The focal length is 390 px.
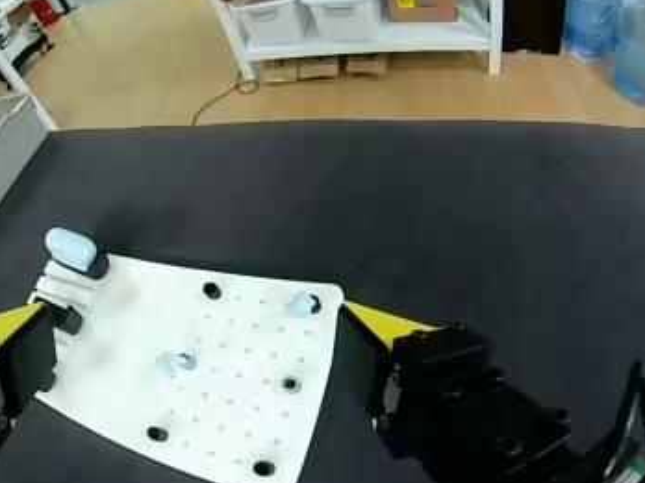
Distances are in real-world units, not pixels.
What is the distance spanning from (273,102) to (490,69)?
0.98 m

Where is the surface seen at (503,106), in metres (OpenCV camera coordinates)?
(0.745, -0.475, 1.371)

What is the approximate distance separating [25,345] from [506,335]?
0.914 ft

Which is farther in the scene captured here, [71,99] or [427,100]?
[71,99]

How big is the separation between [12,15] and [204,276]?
4.05 metres

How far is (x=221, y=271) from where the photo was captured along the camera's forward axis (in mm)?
321

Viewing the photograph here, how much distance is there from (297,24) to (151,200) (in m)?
1.37

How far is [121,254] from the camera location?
0.34m

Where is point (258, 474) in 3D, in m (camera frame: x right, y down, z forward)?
(-0.029, 0.152, 0.220)

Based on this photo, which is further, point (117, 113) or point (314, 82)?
point (117, 113)

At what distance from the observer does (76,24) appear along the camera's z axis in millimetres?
2814

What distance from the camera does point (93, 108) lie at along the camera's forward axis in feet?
6.18

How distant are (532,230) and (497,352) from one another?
0.10 metres

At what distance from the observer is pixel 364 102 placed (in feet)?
4.95

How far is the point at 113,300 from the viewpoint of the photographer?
1.008 ft

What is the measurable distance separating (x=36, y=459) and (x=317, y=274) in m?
0.29

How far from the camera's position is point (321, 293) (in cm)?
29.0

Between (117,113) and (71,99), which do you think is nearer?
(117,113)

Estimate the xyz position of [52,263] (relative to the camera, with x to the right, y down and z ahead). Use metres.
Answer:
(-0.272, 0.033, 0.336)

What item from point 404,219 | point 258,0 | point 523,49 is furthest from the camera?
point 523,49

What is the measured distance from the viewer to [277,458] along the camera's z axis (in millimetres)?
231

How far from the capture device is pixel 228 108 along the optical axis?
5.393 ft

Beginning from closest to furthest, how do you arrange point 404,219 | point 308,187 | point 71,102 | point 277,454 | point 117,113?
1. point 277,454
2. point 404,219
3. point 308,187
4. point 117,113
5. point 71,102
